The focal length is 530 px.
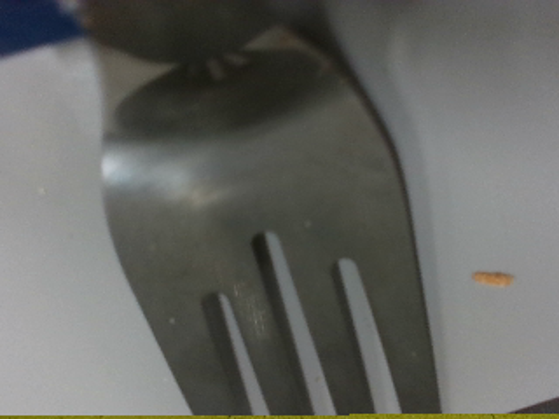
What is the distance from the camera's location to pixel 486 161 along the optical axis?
0.081 metres

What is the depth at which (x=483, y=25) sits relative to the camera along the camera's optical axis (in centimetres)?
7.2

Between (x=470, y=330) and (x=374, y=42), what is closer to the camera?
(x=374, y=42)

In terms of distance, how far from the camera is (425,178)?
0.267 ft

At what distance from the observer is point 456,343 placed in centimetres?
9.6

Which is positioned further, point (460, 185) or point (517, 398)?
point (517, 398)

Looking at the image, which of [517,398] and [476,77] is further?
[517,398]

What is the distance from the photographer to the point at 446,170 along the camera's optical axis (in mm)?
81

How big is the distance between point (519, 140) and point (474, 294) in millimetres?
27

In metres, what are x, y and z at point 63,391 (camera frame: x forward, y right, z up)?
(0.093, -0.039, -0.032)

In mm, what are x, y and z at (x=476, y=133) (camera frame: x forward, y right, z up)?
(79, 28, 11)

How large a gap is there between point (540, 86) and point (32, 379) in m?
0.095

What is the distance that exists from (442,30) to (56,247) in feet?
0.205

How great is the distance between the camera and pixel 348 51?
2.74 inches

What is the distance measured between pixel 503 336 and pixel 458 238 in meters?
0.023

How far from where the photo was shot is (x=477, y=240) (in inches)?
3.41

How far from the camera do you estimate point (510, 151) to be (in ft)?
0.263

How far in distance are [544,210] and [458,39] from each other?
3.1cm

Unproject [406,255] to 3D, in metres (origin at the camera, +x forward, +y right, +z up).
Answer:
(0.082, 0.018, -0.007)

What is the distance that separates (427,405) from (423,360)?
1.1cm

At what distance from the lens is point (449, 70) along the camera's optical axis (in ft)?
0.244
